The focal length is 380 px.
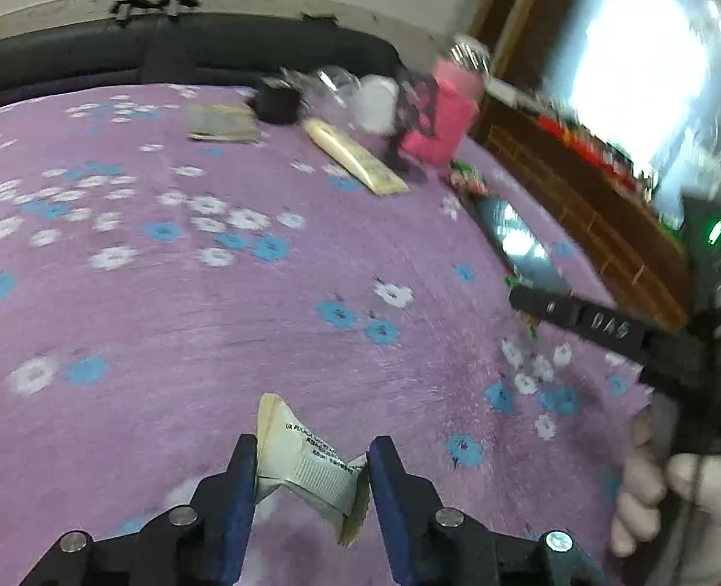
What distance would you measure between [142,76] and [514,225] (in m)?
1.287

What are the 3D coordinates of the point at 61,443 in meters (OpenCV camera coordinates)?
(-0.133, 0.063, 0.117)

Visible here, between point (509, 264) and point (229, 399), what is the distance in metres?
0.290

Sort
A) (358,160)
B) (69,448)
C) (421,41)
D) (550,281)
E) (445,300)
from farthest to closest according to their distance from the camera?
1. (421,41)
2. (358,160)
3. (550,281)
4. (445,300)
5. (69,448)

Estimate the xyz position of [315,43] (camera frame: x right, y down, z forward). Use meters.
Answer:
(-0.135, -0.984, 1.215)

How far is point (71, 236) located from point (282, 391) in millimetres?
189

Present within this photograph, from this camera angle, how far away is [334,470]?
0.367ft

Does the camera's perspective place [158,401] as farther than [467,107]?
No

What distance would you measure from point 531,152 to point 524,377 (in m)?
1.078

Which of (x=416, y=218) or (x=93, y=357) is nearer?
(x=93, y=357)

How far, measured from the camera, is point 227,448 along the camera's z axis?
148mm

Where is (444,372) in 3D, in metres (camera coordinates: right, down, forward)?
(0.053, 0.048, 0.225)

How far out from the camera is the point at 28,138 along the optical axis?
0.952 ft

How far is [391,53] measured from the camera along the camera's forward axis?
4.439ft

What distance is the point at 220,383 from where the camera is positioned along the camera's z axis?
17.1 centimetres

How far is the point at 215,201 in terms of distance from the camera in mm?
276

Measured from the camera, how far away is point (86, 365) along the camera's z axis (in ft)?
0.486

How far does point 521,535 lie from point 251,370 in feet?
0.572

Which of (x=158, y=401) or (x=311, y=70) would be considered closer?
(x=158, y=401)

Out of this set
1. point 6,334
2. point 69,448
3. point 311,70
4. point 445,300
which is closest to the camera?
point 69,448

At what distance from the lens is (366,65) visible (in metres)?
1.320

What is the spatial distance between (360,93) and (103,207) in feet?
1.209

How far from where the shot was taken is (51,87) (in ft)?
2.719
